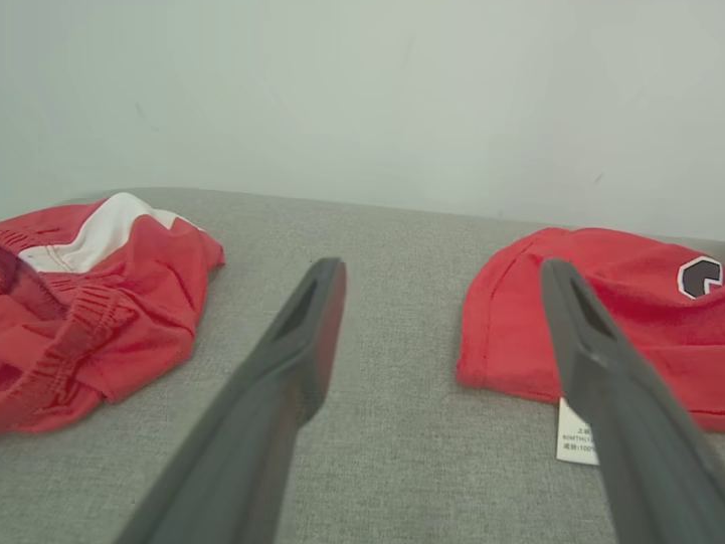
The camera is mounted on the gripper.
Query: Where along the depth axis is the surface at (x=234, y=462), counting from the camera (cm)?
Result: 6.7 cm
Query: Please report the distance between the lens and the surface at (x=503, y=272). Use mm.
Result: 339 mm
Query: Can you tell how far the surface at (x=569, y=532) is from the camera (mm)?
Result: 197 mm
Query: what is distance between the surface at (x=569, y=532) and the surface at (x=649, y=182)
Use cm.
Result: 55.9 cm
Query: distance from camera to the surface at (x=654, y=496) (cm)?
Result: 5.7 cm
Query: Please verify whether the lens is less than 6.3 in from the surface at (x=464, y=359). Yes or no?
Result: No
